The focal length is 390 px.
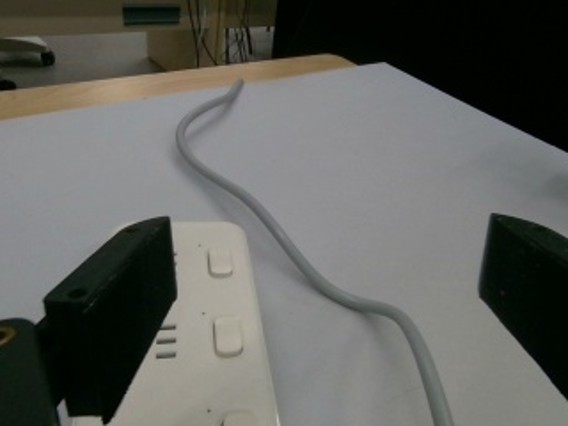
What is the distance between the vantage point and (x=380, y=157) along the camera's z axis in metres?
0.367

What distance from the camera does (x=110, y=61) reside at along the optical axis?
74.47 inches

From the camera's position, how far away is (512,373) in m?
0.208

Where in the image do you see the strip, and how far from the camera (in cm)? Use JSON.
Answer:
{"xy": [220, 341], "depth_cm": 15.9}

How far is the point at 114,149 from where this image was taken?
30.1cm

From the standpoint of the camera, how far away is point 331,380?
0.187 metres

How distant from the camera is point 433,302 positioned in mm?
237

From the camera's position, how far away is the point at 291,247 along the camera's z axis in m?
0.231

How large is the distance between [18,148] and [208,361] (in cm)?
23.4

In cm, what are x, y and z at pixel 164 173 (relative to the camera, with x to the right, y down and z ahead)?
(-8.9, -3.0, 28.8)

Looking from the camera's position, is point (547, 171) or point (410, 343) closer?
point (410, 343)

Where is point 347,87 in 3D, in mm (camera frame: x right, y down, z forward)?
(81, -161, 496)

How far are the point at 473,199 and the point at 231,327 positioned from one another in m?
0.265

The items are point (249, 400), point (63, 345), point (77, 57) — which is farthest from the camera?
point (77, 57)

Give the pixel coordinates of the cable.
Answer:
(265, 213)

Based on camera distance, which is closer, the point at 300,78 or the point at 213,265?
the point at 213,265

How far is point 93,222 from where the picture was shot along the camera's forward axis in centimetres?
23.9

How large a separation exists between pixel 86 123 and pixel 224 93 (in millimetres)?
146

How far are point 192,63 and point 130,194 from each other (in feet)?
5.113
